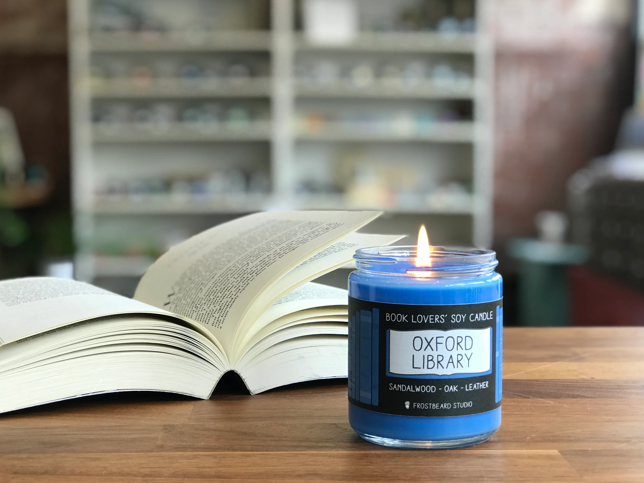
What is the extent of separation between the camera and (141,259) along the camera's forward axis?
3.85 meters

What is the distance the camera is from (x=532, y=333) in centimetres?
82

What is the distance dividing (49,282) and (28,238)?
2870 mm

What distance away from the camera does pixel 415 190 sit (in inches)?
161

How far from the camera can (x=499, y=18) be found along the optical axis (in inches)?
162

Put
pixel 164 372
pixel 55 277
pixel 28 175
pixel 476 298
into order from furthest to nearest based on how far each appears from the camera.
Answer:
pixel 28 175
pixel 55 277
pixel 164 372
pixel 476 298

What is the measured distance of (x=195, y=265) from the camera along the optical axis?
2.33ft

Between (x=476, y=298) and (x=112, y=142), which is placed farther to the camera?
(x=112, y=142)

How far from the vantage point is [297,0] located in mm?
3994

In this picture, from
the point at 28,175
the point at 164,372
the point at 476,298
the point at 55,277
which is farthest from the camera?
the point at 28,175

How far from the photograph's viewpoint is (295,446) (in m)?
0.45

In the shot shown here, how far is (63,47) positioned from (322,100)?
140cm

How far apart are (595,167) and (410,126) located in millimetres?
1088

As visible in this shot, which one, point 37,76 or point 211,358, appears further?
point 37,76

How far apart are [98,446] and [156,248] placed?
3.52 metres

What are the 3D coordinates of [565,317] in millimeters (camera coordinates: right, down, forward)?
(1155, 359, 3551)

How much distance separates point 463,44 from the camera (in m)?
3.88

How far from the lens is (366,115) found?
4.02 meters

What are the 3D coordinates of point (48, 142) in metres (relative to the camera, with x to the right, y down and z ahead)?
(-1.46, -0.53, 3.94)

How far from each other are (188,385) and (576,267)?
314cm

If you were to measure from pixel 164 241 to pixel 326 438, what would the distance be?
363 centimetres

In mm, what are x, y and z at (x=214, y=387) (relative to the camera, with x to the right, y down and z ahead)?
(-83, 112, 572)

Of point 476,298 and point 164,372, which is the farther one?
point 164,372
